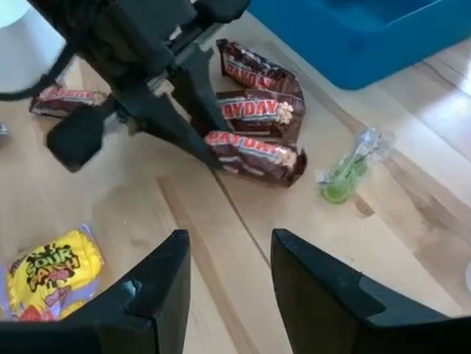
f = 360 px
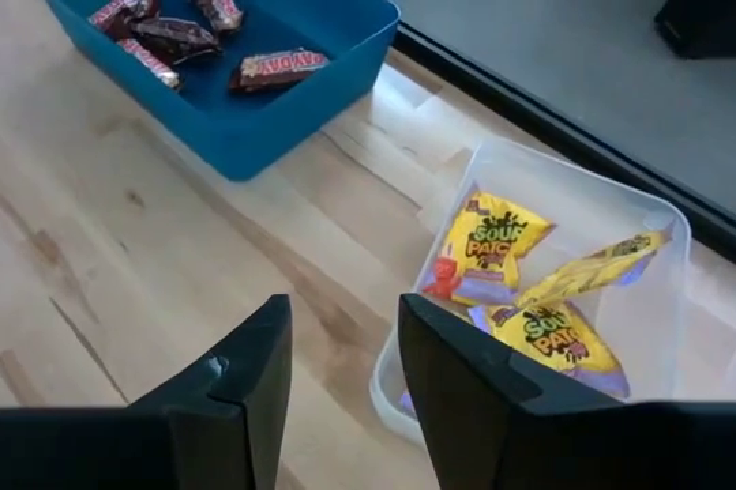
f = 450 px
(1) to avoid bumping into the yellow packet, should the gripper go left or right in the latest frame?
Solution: left
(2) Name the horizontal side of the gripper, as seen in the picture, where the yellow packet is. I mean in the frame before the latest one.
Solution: left
